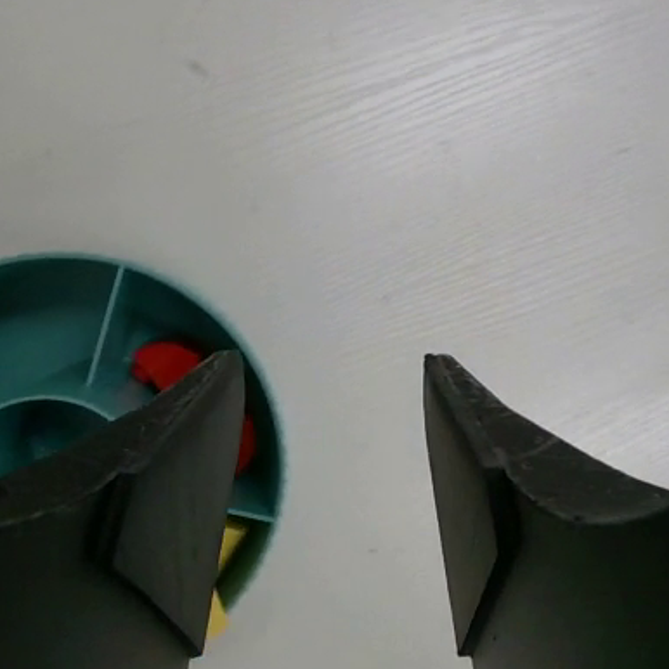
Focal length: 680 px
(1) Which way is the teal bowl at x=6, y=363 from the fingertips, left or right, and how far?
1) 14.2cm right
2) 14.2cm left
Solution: 2)
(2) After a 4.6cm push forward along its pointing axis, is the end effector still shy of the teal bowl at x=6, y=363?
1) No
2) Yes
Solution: 2)
